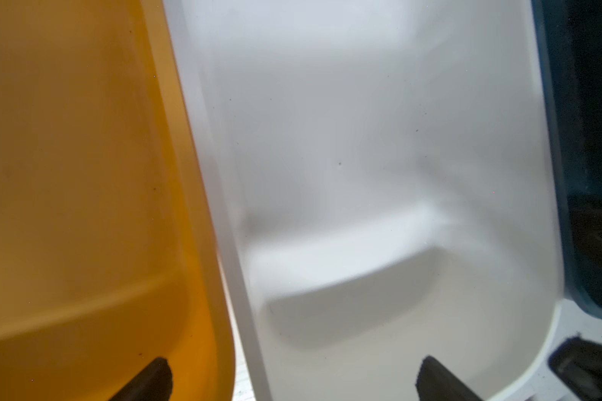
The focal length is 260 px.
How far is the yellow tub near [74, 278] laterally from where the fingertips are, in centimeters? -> Left: 10.4 centimeters
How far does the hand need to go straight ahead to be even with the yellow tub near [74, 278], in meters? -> Around 0.040 meters
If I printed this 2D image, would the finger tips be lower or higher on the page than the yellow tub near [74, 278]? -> Lower
